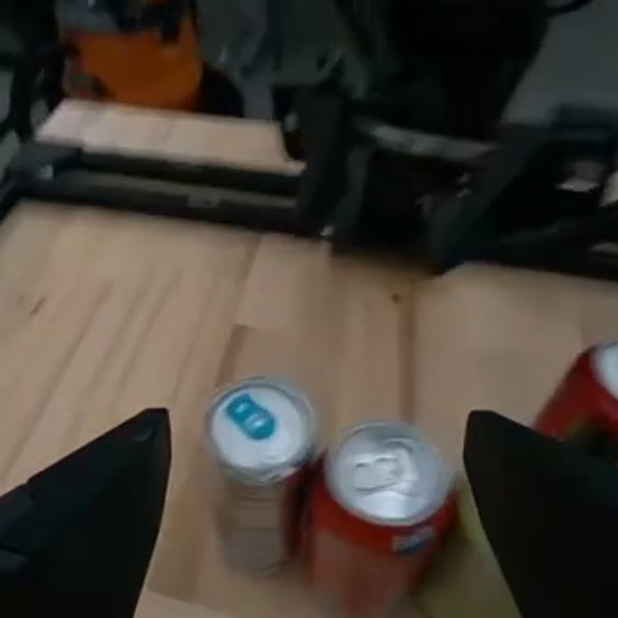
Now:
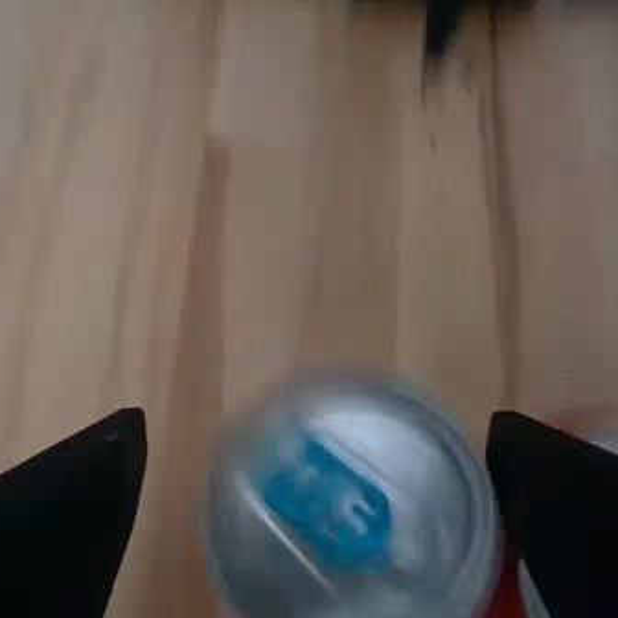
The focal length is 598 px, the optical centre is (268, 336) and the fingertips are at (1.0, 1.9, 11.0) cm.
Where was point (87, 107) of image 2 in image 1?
[169, 299]
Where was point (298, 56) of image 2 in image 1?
[296, 285]
